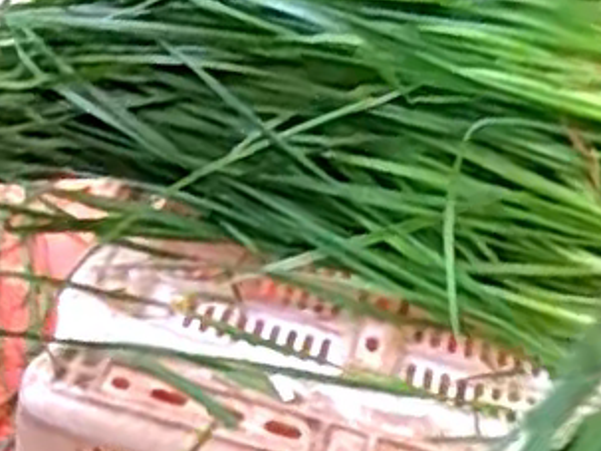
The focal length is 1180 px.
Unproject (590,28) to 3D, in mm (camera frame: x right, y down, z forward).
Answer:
(191, -128, 804)

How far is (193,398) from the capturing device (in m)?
0.676

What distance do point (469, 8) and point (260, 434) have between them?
1.037 ft

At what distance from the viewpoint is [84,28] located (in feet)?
2.508

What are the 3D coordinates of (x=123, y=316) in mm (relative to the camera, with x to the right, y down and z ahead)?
(-108, 56, 716)

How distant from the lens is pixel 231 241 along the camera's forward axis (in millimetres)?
740

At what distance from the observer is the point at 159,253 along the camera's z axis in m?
0.736

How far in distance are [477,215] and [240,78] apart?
17.2 cm

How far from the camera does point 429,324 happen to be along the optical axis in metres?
0.733

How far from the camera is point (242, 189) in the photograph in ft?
2.439

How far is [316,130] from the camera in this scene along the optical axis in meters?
0.742

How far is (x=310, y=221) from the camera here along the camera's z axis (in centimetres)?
74.2

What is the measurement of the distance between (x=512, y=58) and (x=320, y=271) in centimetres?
18.5

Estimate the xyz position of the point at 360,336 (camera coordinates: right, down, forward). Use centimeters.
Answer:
(3.7, 6.9, 72.8)

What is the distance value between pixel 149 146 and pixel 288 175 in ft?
0.311

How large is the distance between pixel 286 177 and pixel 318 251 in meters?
0.051

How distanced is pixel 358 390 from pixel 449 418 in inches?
2.20

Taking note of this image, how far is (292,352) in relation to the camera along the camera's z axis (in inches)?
28.14
